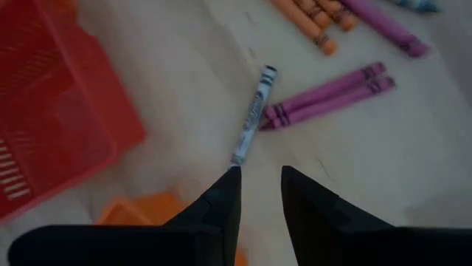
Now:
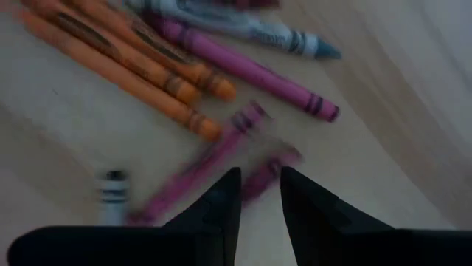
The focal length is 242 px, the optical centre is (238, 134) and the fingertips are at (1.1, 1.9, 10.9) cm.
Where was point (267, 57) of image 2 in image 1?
[382, 6]
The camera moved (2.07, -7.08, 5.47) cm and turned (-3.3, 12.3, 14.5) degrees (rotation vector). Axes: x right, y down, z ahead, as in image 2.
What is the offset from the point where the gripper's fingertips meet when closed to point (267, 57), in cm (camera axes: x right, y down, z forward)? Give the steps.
Same point in image 1: (382, 6)
Lens distortion: small
Without the rotation = (382, 6) rotated by (3.3, -12.3, -14.5) degrees = (288, -25)
Disparity in y = -25 - 57 = -82 px
Pixels from centre = -25 - 134 = -159 px
Depth = (focal length × move down - pixels from centre × move ahead) / disparity = (242 × (-7.08) - (-159) × 5.47) / (-82) = (-1713.36 - (-869.73)) / (-82) = -843.63 / (-82) = 10.3 cm
Right of the camera = (x - centre x) × depth / focal length = (267 - 238) × 10.3 / 242 = 1.2 cm
Down from the camera = (y - centre y) × depth / focal length = (57 - 134) × 10.3 / 242 = -3.3 cm
From the fingertips = (right, down, depth) - fingertips = (1.2, -3.3, 10.3) - (1.1, 1.9, 10.9) = (0.1, -5.2, -0.6) cm
If I closed now, would that point be between the fingertips? no
